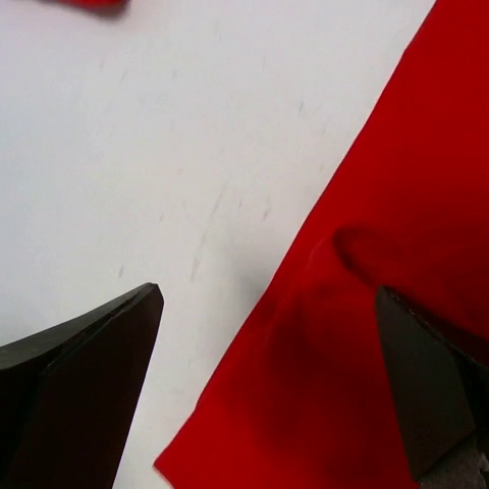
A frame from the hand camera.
Input: Still short of the cloth @ column 468, row 184 after the jaws advance 2 cm straight ahead?
Output: yes
Input: Is the cloth @ column 468, row 184 left or right of the robot hand?
Output: right
